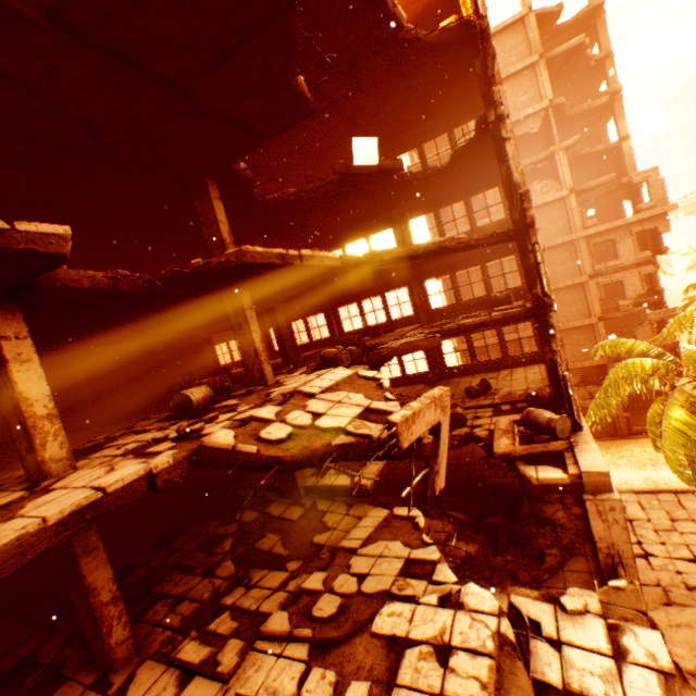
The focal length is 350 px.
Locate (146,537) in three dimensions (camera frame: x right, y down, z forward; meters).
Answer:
(-5.37, 5.05, 9.27)

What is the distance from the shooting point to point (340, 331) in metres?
19.5

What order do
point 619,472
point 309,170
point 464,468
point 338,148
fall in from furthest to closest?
point 619,472 > point 309,170 > point 338,148 > point 464,468

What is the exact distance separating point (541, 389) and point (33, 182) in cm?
1383

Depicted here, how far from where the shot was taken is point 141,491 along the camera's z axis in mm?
4227

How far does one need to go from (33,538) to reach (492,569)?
918 cm

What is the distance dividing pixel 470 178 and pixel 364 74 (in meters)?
6.56

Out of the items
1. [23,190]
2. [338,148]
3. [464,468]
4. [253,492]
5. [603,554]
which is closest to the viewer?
[603,554]

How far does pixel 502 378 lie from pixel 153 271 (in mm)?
16133

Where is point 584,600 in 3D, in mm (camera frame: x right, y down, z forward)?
(3149, 3366, 4633)

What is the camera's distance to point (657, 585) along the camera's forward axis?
45.6 ft

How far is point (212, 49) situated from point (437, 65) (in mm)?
9747

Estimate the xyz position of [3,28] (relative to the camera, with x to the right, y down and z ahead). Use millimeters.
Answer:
(-4211, -3905, 4258)

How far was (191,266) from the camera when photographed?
269 inches

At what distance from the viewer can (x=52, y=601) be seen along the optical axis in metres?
7.49

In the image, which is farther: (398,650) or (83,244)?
(83,244)

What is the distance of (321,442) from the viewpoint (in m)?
4.97

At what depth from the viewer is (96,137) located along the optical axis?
649 centimetres

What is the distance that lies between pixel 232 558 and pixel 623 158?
118 ft

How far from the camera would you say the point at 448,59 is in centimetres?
1177

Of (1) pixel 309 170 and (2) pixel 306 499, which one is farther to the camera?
(1) pixel 309 170

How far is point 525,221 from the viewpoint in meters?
7.28

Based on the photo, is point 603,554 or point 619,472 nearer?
point 603,554
